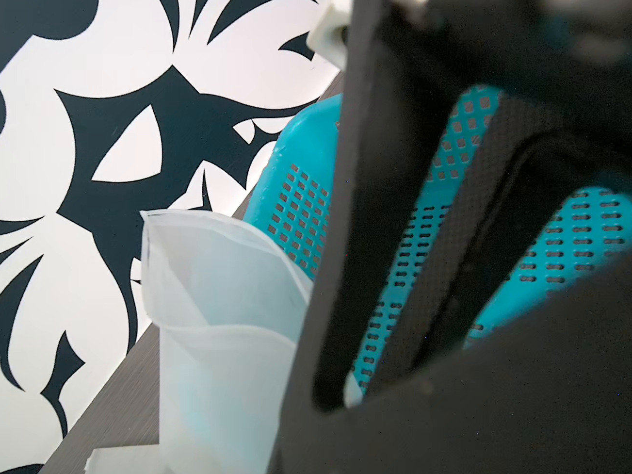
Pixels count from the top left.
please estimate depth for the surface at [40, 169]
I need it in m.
Approximately 0.366 m.
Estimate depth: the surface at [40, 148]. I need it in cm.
About 36.0 cm.
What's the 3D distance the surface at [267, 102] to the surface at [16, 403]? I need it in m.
I'd say 0.540 m.
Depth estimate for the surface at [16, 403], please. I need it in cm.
Roughly 42.5 cm.
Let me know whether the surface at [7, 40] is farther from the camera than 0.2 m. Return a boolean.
true
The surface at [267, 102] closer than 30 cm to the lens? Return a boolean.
false
